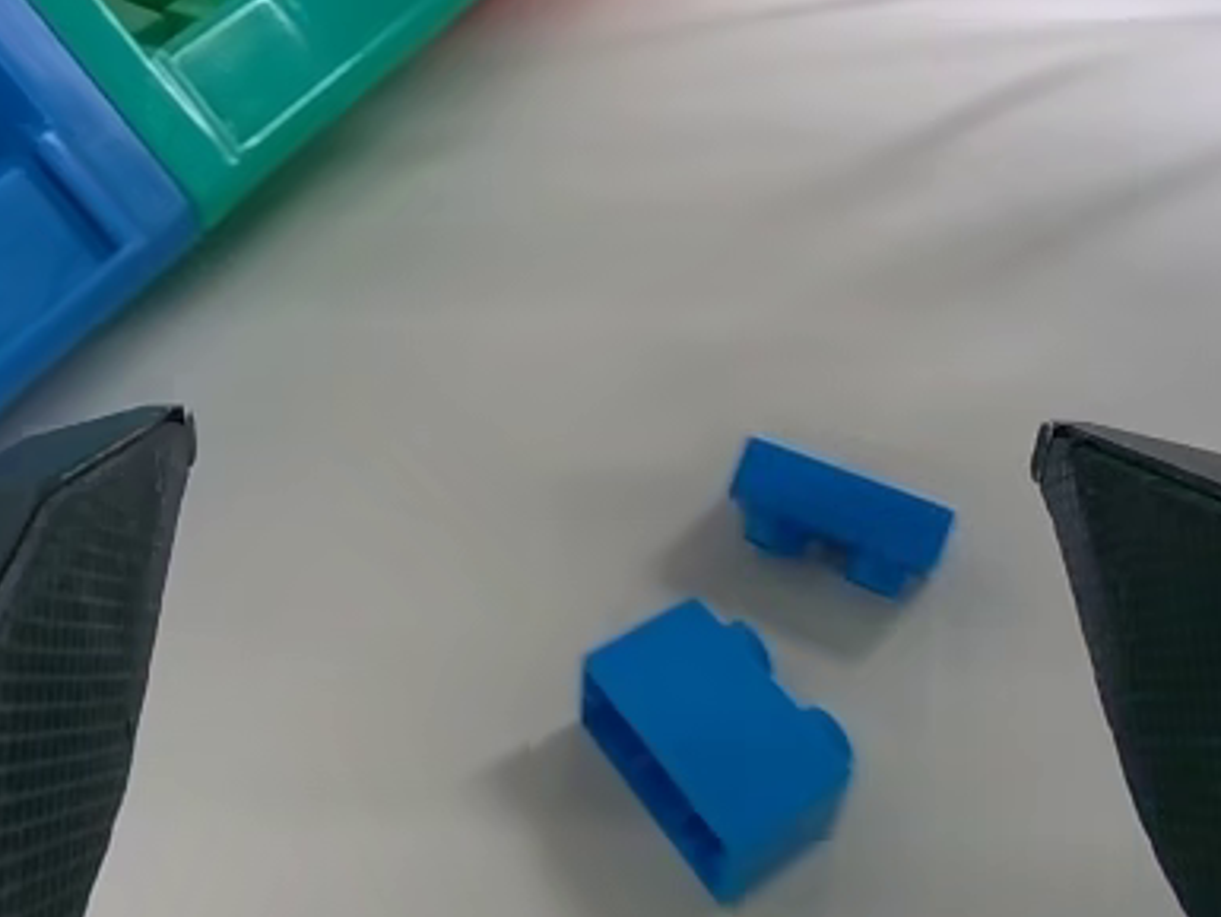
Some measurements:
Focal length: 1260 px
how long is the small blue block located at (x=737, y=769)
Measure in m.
I make the small blue block located at (x=737, y=769) about 0.033m.
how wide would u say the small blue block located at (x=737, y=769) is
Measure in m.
Probably around 0.023m.
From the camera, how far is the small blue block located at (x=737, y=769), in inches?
Depth: 6.0in.
